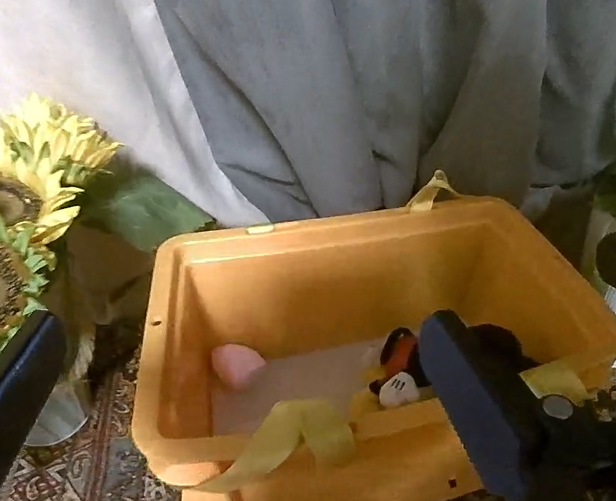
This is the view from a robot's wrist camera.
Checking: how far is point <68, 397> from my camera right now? I'd say 31.3 centimeters.
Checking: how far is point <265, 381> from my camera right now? I'd say 38.5 centimeters.
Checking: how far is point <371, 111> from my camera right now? I'd say 36.5 centimeters.
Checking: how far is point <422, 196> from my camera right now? I'd say 35.4 centimeters.
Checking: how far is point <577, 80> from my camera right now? I'd say 37.2 centimeters.
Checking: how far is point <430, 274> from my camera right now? I'd say 38.7 centimeters.
